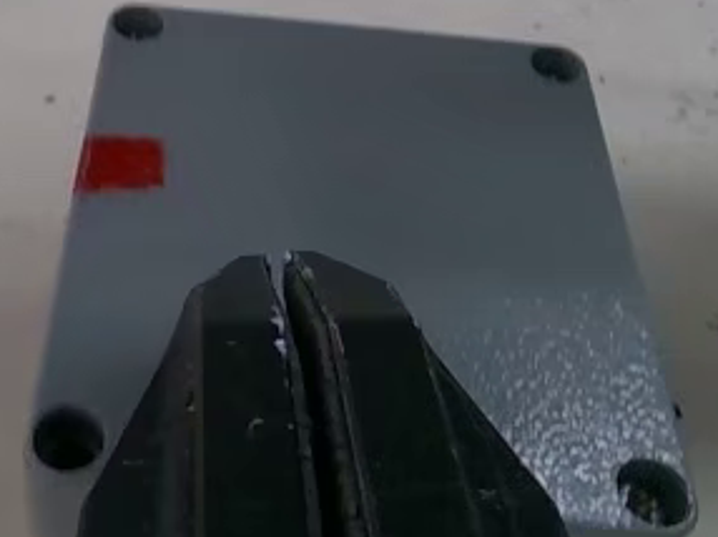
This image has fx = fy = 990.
Prompt: What's the distance between the spot at (566, 367) and the spot at (387, 141)? Use cm.
Response: ~3.7 cm

Prompt: Determine whether the spot at (415, 247) is positioned farther from the camera than the spot at (415, 445). (yes/no)
Response: yes

Prompt: From the camera's point of view, is the spot at (500, 282) more than 5.5 cm away? (yes/no)
Response: yes

Prompt: From the camera's point of view, is the spot at (287, 219) or the spot at (166, 417) farther away?
Response: the spot at (287, 219)

Prompt: Find the distance between the spot at (387, 141) and the camera. Use cm.
Response: ~13.5 cm

